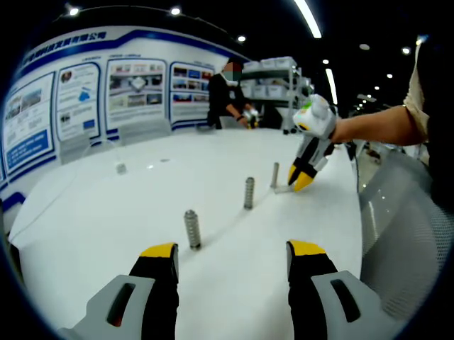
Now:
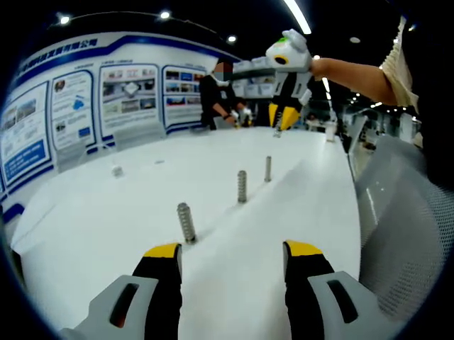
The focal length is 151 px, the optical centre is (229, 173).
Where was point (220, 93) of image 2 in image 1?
[228, 92]
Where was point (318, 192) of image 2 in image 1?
[323, 201]
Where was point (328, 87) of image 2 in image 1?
[335, 92]
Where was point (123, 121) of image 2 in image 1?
[129, 115]
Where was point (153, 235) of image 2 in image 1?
[157, 239]
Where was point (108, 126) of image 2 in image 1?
[113, 119]
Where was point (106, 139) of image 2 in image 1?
[111, 132]
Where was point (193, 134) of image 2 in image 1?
[198, 132]
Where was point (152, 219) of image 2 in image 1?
[157, 221]
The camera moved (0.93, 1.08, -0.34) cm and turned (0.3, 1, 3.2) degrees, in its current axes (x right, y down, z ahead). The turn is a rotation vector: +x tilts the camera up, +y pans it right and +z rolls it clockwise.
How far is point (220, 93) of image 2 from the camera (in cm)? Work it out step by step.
Same point in image 1: (228, 92)
Lens distortion: too large to triangulate
Estimated depth: about 155.0 cm
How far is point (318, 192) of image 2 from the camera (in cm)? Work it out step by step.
Same point in image 1: (323, 201)
Lens distortion: too large to triangulate
Estimated depth: about 28.0 cm
